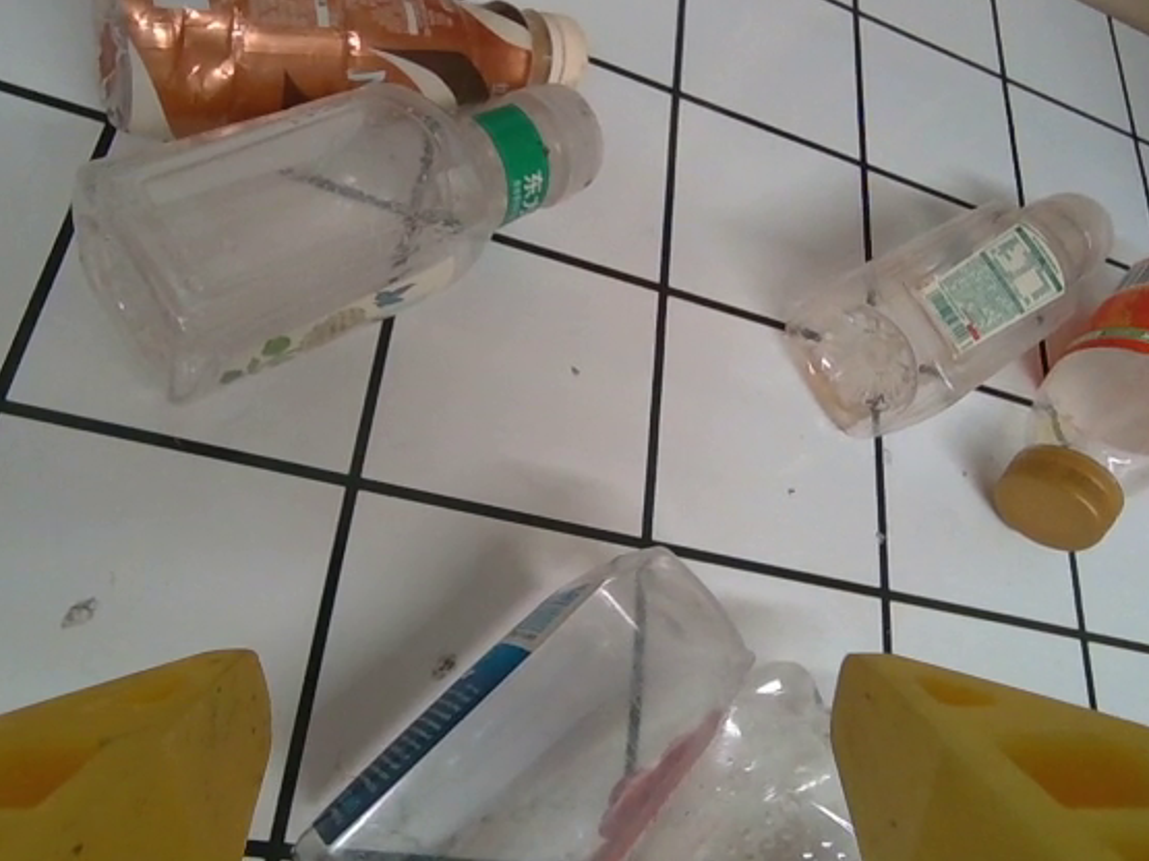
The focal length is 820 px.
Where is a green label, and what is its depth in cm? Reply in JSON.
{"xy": [518, 160], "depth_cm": 25.9}
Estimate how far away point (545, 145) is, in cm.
26.5
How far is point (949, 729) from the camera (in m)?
0.07
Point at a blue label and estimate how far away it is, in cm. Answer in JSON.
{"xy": [427, 739], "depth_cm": 19.4}
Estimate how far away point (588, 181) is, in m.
0.29
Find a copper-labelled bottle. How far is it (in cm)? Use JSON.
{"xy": [297, 27], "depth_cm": 23.1}
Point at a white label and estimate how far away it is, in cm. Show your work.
Position in the image: (947, 307)
Endpoints: (973, 255), (1014, 323)
Apparent size = √((1014 - 973)² + (323 - 255)²) = 79 px
Real size ≈ 2.8 cm
Distance = focal length × real size / apparent size = 820 × 2.8 / 79 = 29.1 cm
